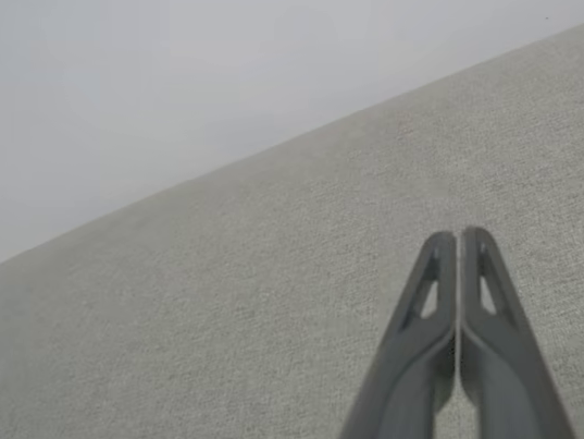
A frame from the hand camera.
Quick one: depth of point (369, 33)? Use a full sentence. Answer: The scene depth at point (369, 33) is 587 mm.
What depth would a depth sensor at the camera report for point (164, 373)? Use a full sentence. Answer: The camera sees point (164, 373) at a depth of 323 mm.
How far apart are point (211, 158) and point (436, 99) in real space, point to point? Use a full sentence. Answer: The real-world distance between point (211, 158) and point (436, 99) is approximately 381 mm.
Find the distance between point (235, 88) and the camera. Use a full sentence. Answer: The range from the camera to point (235, 88) is 656 mm.
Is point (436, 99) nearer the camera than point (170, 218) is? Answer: yes
